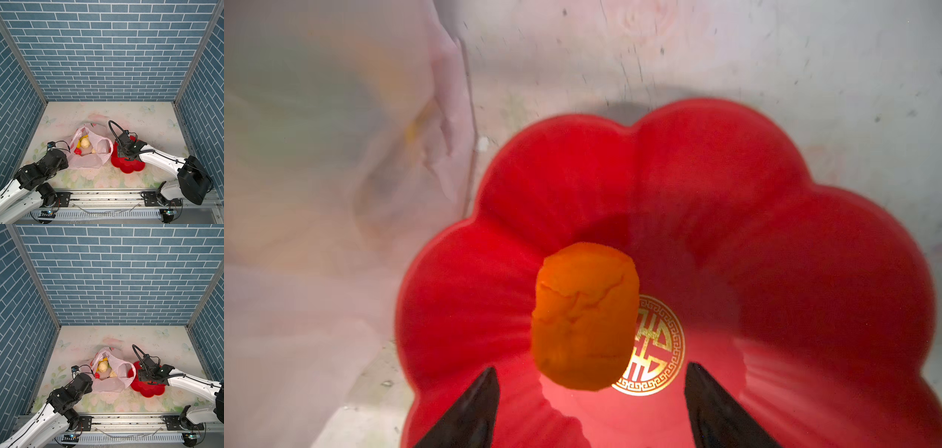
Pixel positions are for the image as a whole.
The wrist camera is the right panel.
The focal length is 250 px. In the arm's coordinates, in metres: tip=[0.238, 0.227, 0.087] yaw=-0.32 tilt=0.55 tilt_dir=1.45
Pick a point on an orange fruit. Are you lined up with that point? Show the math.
Orange fruit: pixel (585, 322)
Going straight down, the gripper lands at: (588, 366)
Gap right in the image ≈ -0.001 m
Gap up in the image ≈ 0.016 m
Image right, in the arm's axes = (cos(yaw), sin(yaw)) = (cos(-0.32), sin(-0.32)) = (0.949, -0.315)
Image up, in the arm's axes = (-sin(yaw), cos(yaw)) = (0.315, 0.949)
Move = gap right * image right + gap up * image up = -0.001 * (0.949, -0.315) + 0.016 * (0.315, 0.949) = (0.004, 0.015) m
New position = tip + move = (0.238, 0.227) + (0.004, 0.015) = (0.242, 0.242) m
Distance to move = sqrt(0.004^2 + 0.015^2) = 0.016 m
Lined up (within 0.02 m)? 0.016 < 0.02, so yes
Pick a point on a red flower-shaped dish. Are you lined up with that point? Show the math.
Red flower-shaped dish: pixel (768, 252)
Going straight down, the gripper lands at: (588, 366)
Gap right in the image ≈ 0.097 m
Gap up in the image ≈ 0.043 m
Image right, in the arm's axes = (cos(yaw), sin(yaw)) = (cos(-0.32), sin(-0.32)) = (0.949, -0.315)
Image up, in the arm's axes = (-sin(yaw), cos(yaw)) = (0.315, 0.949)
Move = gap right * image right + gap up * image up = 0.097 * (0.949, -0.315) + 0.043 * (0.315, 0.949) = (0.106, 0.010) m
New position = tip + move = (0.238, 0.227) + (0.106, 0.010) = (0.344, 0.237) m
Distance to move = sqrt(0.106^2 + 0.010^2) = 0.106 m
Lined up (within 0.02 m)? 0.106 >= 0.02, so no
